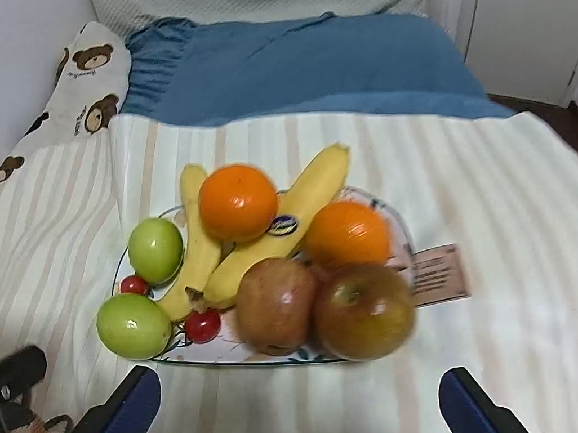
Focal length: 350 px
Question: With the camera turning rightward, would whatever is at the centre of the current view leave the shot earlier or later than the brown tag at (440, 281)?
1. earlier 2. later
Answer: 1

Question: Assuming grippers parked at each side edge of the image and the closer one picks things up, will the left gripper pick up the brown tag at (440, 281)?
1. yes 2. no
Answer: 2

